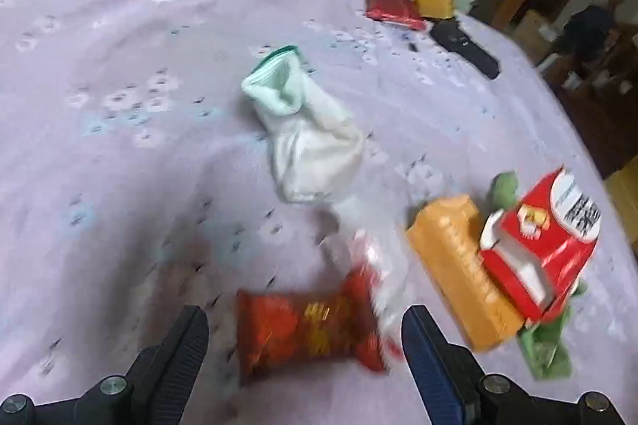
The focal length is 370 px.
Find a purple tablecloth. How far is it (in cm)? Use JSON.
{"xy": [71, 131], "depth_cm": 21.2}
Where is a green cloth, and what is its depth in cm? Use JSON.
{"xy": [546, 348], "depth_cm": 21.1}
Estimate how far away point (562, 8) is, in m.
3.267
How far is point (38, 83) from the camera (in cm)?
22.4
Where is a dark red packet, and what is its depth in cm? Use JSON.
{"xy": [392, 0], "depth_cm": 45.9}
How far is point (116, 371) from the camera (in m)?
0.150
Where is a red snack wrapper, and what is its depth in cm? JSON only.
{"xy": [308, 336], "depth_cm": 15.6}
